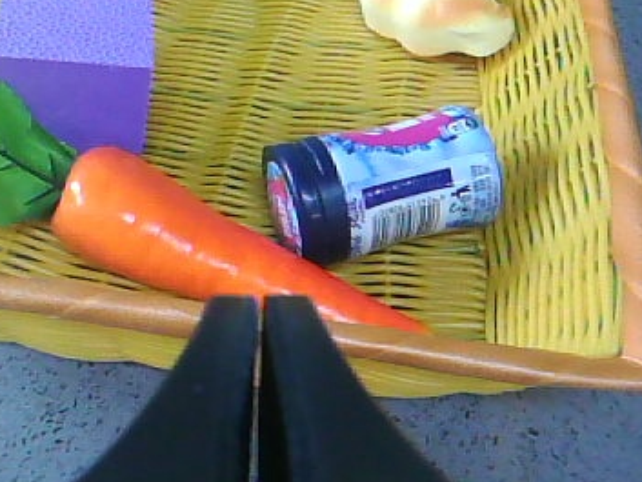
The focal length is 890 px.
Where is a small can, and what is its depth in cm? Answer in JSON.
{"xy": [359, 191], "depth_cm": 31.5}
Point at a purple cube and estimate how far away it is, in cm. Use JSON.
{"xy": [71, 46], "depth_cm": 33.9}
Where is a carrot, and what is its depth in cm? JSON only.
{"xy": [124, 213], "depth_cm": 31.1}
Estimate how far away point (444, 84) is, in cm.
43.0
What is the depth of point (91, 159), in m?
0.32
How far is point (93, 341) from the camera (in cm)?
28.4
